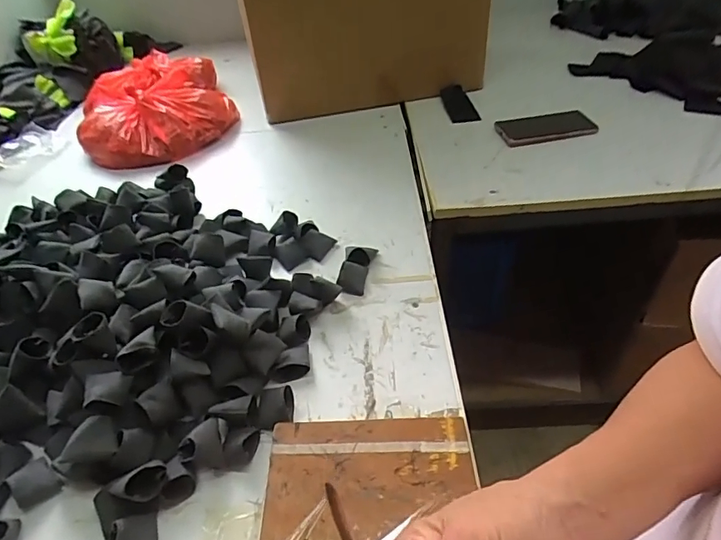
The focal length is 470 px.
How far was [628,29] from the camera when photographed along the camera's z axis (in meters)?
1.112

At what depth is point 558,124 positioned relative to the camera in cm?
84.3

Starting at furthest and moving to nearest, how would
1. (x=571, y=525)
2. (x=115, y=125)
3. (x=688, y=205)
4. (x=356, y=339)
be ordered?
1. (x=115, y=125)
2. (x=688, y=205)
3. (x=356, y=339)
4. (x=571, y=525)

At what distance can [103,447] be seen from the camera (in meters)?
0.406

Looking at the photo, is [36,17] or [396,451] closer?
[396,451]

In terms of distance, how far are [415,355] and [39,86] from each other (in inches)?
41.85

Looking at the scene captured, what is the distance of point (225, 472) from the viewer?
0.430 meters

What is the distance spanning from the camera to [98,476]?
0.414m

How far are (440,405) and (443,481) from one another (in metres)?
0.081

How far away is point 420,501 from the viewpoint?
39.2cm

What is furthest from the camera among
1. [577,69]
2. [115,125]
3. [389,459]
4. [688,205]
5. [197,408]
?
[577,69]

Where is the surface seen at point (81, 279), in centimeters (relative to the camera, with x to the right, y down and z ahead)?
(-31.9, 1.1, 53.9)

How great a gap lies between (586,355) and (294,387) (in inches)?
35.38

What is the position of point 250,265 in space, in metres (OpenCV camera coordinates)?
(-0.140, -0.006, 0.601)

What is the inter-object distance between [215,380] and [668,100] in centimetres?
93.1

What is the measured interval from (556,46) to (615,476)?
1084 mm

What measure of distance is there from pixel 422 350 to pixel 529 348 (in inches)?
28.63

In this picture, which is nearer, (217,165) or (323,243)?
(323,243)

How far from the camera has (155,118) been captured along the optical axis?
0.850 meters

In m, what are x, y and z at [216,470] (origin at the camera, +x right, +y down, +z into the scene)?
(-0.131, 0.183, 0.430)

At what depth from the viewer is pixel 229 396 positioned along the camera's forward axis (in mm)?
474

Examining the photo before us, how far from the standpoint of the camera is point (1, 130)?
902 millimetres

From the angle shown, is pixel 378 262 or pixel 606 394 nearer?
pixel 378 262
